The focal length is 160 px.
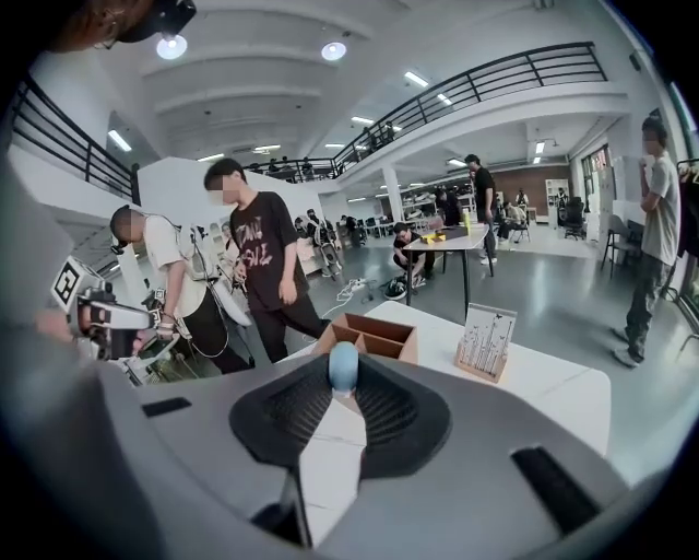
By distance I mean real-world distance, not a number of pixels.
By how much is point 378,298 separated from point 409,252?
0.92 m

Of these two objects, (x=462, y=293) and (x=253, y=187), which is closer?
(x=462, y=293)

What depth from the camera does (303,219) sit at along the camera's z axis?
3885 millimetres

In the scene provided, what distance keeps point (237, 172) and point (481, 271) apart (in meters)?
3.00

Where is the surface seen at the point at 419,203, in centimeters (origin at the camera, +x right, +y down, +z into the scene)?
(178.1, -181.2, 373.1)

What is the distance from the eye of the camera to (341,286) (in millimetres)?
3043

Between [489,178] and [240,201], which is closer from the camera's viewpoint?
[240,201]

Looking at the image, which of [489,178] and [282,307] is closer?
[282,307]

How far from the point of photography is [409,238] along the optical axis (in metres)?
2.12

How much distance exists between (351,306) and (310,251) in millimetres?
2203

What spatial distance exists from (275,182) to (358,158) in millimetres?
3078

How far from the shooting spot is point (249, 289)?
92.4 cm

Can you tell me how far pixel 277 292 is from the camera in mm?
899

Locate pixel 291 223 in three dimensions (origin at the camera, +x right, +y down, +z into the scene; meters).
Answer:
(-0.326, -0.302, 0.888)

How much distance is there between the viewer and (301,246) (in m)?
3.82

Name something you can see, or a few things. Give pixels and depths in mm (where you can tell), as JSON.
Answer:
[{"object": "box", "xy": [381, 329], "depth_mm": 364}, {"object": "counter", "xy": [546, 383]}, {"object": "card stand", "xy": [486, 343], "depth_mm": 254}]

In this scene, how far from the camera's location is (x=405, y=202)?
4109 mm

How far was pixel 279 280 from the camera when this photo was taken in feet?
2.95
